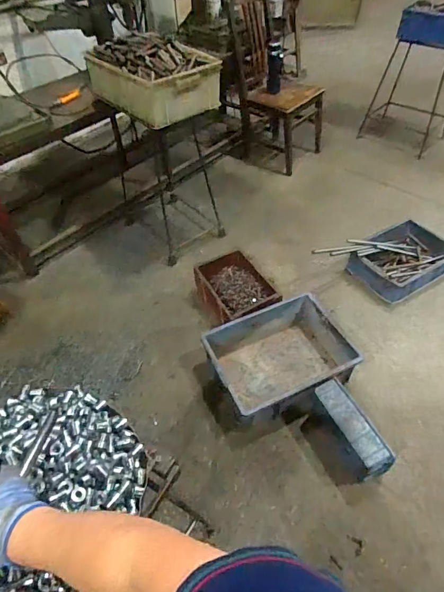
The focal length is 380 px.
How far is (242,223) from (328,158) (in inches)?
37.91

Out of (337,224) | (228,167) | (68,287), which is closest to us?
(68,287)

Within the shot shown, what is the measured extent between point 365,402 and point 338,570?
56.1 cm

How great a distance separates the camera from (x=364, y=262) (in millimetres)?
1760

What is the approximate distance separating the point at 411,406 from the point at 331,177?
1.518m

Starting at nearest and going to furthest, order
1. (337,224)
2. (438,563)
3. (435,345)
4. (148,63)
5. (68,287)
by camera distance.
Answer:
(438,563), (148,63), (435,345), (68,287), (337,224)

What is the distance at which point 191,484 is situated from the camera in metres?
1.255

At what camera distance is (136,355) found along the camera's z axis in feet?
5.337

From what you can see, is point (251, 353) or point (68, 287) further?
point (68, 287)

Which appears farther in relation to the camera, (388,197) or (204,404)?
(388,197)

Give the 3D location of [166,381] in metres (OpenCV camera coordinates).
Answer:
(-0.226, 0.349, 1.559)

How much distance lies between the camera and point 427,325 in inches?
67.76

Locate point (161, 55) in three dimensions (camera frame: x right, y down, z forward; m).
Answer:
(-0.226, -0.896, 1.424)

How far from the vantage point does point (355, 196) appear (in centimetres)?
219.5

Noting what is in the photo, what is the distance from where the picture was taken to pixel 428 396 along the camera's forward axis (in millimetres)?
1431

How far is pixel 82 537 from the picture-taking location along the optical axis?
1.110 feet

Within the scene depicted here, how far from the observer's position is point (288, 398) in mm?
1393

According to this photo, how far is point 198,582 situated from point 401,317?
1.706 metres

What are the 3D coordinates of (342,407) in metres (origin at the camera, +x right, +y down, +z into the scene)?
(0.383, 0.356, 1.212)

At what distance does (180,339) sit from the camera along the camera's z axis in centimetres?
166.1

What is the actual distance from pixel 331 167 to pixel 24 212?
1.928m

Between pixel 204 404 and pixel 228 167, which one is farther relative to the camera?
pixel 228 167

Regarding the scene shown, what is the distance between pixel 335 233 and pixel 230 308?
0.828 meters
